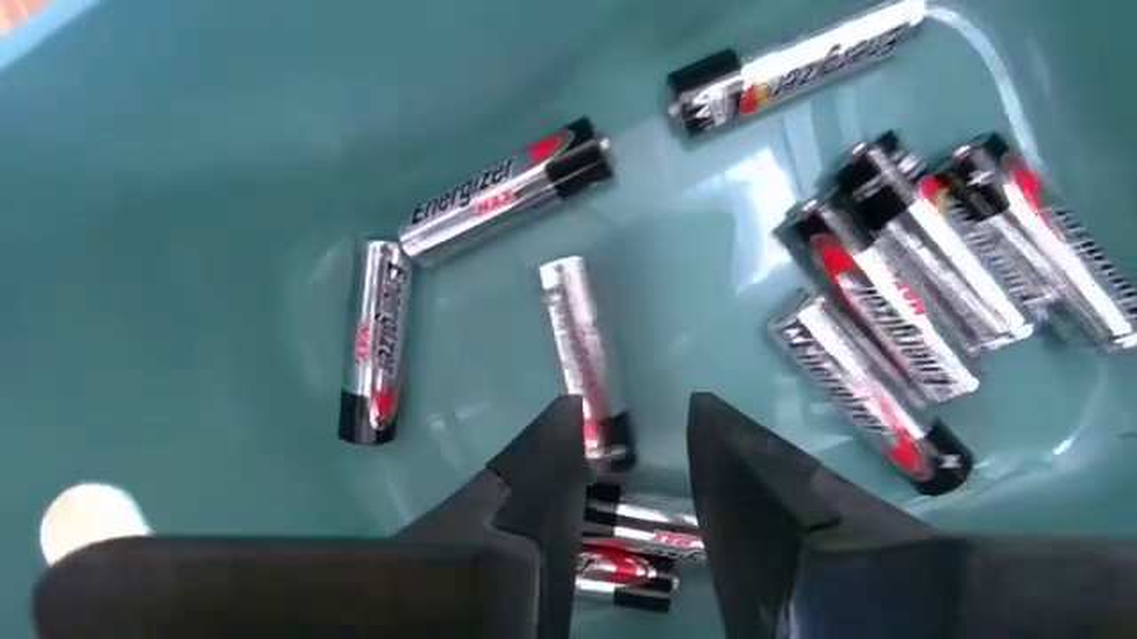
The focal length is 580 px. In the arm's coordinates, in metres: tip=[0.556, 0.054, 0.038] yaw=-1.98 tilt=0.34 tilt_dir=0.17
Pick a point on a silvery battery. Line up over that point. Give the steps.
Silvery battery: pixel (565, 290)
Going straight down, the gripper lands at: (643, 395)
Gap right in the picture: about -0.017 m
Gap up in the picture: about 0.025 m
Picture right, in the arm's axes = (cos(yaw), sin(yaw)) = (cos(-1.98), sin(-1.98)) = (-0.398, -0.917)
Picture up, in the arm's axes = (-sin(yaw), cos(yaw)) = (0.917, -0.398)
Move = gap right * picture right + gap up * picture up = -0.017 * (-0.398, -0.917) + 0.025 * (0.917, -0.398) = (0.030, 0.006) m
New position = tip + move = (0.556, 0.054) + (0.030, 0.006) = (0.586, 0.060) m
Distance to move = sqrt(0.030^2 + 0.006^2) = 0.031 m
Lined up before the move (within 0.02 m)? 0.031 >= 0.02, so no
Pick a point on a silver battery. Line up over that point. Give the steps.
Silver battery: pixel (381, 291)
Going straight down, the gripper lands at: (643, 395)
Gap right in the picture: about -0.060 m
Gap up in the picture: about 0.024 m
Picture right, in the arm's axes = (cos(yaw), sin(yaw)) = (cos(-1.98), sin(-1.98)) = (-0.398, -0.917)
Picture up, in the arm's axes = (-sin(yaw), cos(yaw)) = (0.917, -0.398)
Move = gap right * picture right + gap up * picture up = -0.060 * (-0.398, -0.917) + 0.024 * (0.917, -0.398) = (0.046, 0.045) m
New position = tip + move = (0.556, 0.054) + (0.046, 0.045) = (0.602, 0.099) m
Distance to move = sqrt(0.046^2 + 0.045^2) = 0.064 m
Lined up before the move (within 0.02 m)? 0.064 >= 0.02, so no
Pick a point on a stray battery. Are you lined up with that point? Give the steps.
Stray battery: pixel (558, 167)
Going straight down, the gripper lands at: (643, 395)
Gap right in the picture: about -0.017 m
Gap up in the picture: about 0.050 m
Picture right, in the arm's axes = (cos(yaw), sin(yaw)) = (cos(-1.98), sin(-1.98)) = (-0.398, -0.917)
Picture up, in the arm's axes = (-sin(yaw), cos(yaw)) = (0.917, -0.398)
Move = gap right * picture right + gap up * picture up = -0.017 * (-0.398, -0.917) + 0.050 * (0.917, -0.398) = (0.053, -0.004) m
New position = tip + move = (0.556, 0.054) + (0.053, -0.004) = (0.609, 0.050) m
Distance to move = sqrt(0.053^2 + (-0.004)^2) = 0.053 m
Lined up (within 0.02 m)? 0.053 >= 0.02, so no
